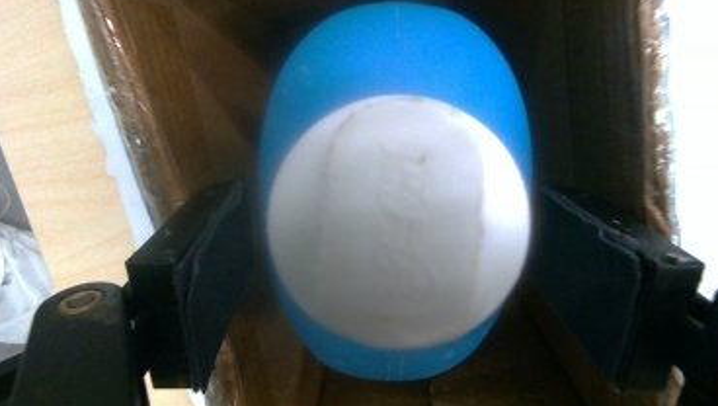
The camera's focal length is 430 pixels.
**Question:** What distance is point [162, 51] from the camera at?
a. 93mm b. 141mm
**Answer:** a.

**Question:** What distance is point [586, 47] from the camera at?
a. 48mm b. 88mm
**Answer:** b.

**Question:** What distance is point [196, 172] from the camera at?
a. 152mm b. 89mm
**Answer:** b.

**Question:** What distance is point [209, 330] from the camera at?
a. 46mm b. 116mm c. 73mm d. 29mm
**Answer:** c.

**Question:** What distance is point [599, 143] from the camera at?
a. 195mm b. 89mm c. 426mm
**Answer:** b.

